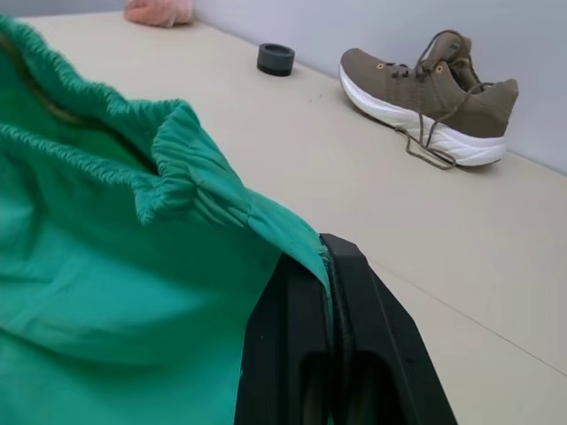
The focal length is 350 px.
pixel of the waistband:
(190, 169)
distance from camera to point (343, 261):
7 centimeters.
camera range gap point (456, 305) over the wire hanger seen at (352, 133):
No wire hanger visible.
